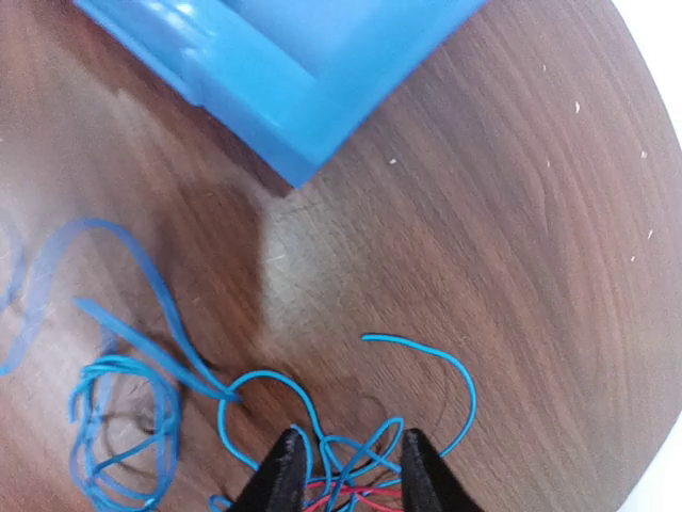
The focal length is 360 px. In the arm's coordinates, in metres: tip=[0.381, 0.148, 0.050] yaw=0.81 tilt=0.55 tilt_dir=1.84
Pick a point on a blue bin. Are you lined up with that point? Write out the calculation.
Blue bin: at (292, 74)
Spot straight below the gripper: (321, 404)
Error right in the image ~ -0.019 m
Error up in the image ~ 0.092 m
Image right, in the arm's axes = (cos(yaw), sin(yaw)) = (cos(0.81), sin(0.81)) = (0.689, 0.724)
Image up, in the arm's axes = (-sin(yaw), cos(yaw)) = (-0.724, 0.689)
Move = error right * image right + error up * image up = -0.019 * (0.689, 0.724) + 0.092 * (-0.724, 0.689) = (-0.080, 0.050) m
New position = tip + move = (0.381, 0.148) + (-0.080, 0.050) = (0.301, 0.198) m
Length of the move = sqrt((-0.080)**2 + 0.050**2) = 0.094 m
Lined up (within 0.02 m)? 0.094 >= 0.02, so no
